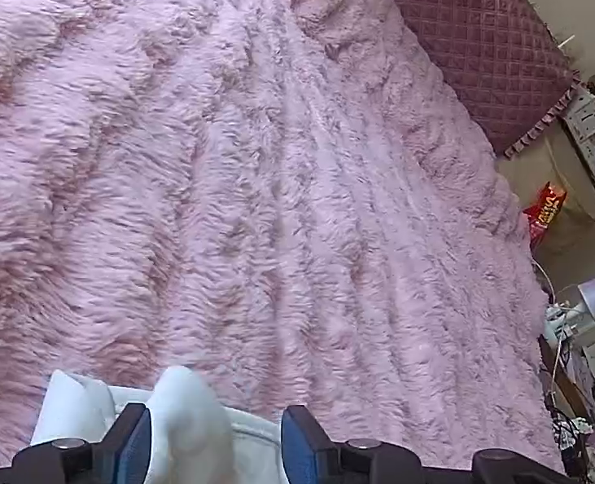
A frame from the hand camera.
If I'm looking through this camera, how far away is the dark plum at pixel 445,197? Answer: no dark plum visible
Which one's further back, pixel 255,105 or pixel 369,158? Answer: pixel 369,158
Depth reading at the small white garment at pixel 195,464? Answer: 223 mm
